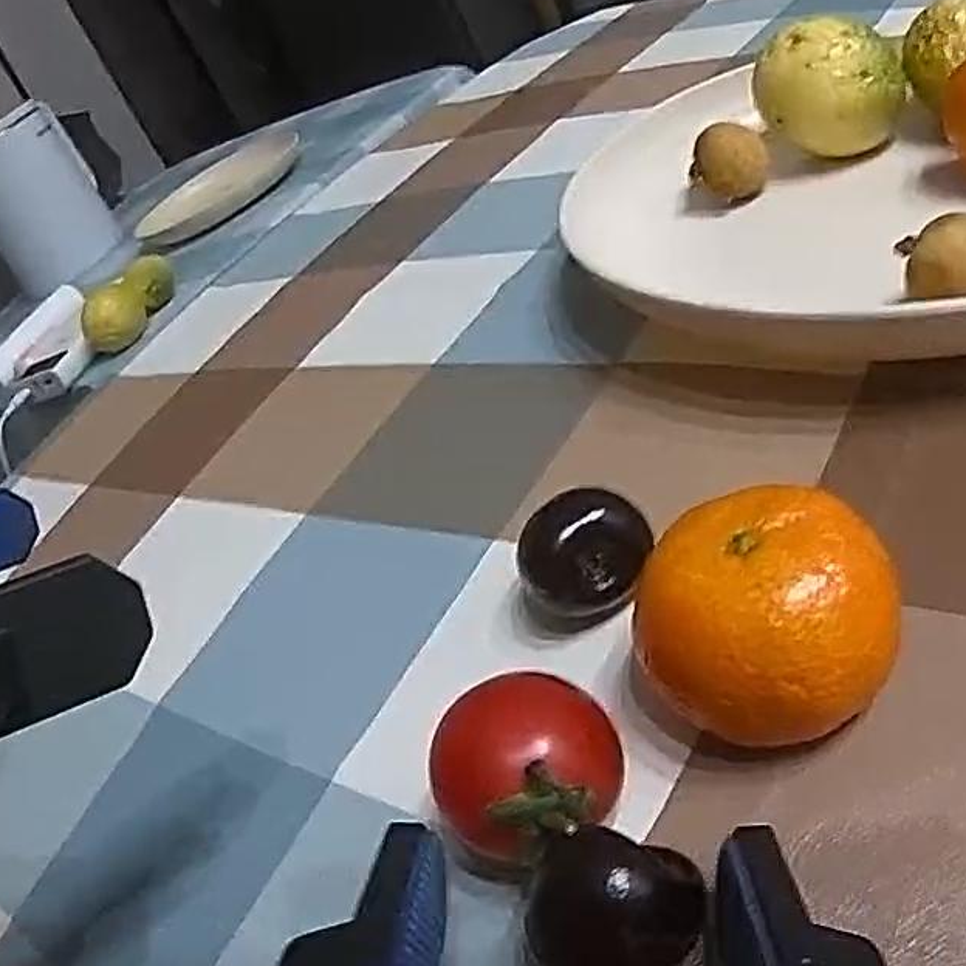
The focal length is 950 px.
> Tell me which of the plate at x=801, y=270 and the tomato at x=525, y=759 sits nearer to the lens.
the tomato
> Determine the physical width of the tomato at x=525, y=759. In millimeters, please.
36mm, roughly.
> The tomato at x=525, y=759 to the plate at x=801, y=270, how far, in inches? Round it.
roughly 8in
